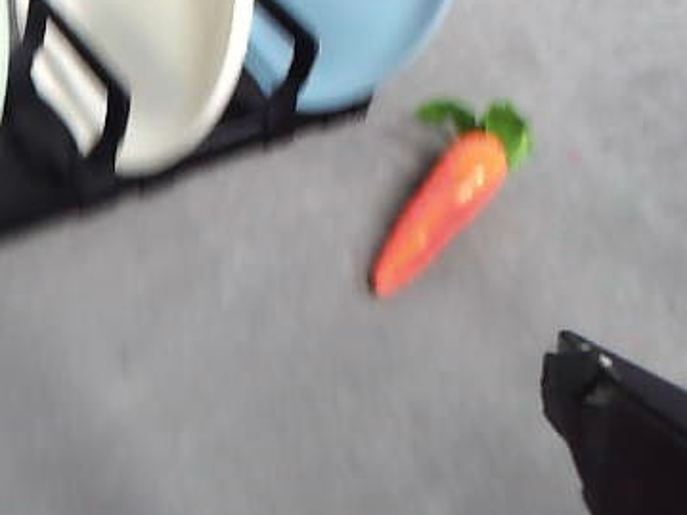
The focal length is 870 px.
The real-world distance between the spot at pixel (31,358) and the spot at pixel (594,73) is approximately 51.9 centimeters.
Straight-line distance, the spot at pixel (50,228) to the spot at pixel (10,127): 7.0 centimeters.
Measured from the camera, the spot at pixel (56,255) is 46.3 centimeters away.
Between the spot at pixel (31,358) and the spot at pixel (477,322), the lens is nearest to the spot at pixel (31,358).
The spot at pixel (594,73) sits 73.5 centimeters from the camera.
